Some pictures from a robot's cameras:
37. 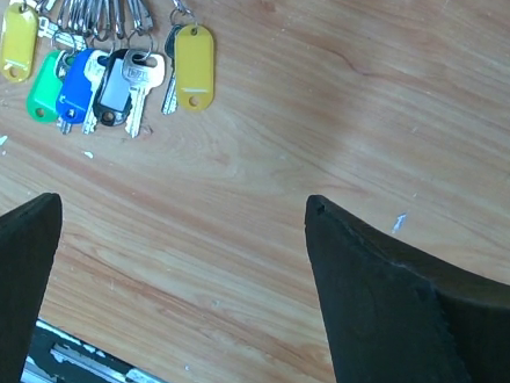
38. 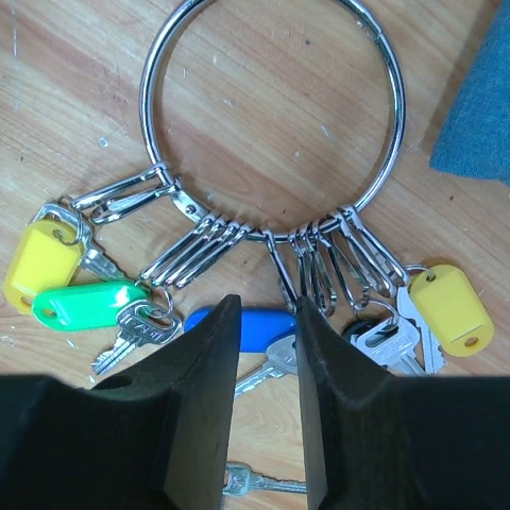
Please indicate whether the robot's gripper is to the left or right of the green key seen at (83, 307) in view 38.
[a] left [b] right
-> b
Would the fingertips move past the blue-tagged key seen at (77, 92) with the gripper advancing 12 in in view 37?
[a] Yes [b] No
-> a
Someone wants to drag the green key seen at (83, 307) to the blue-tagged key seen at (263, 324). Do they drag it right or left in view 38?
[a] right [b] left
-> a
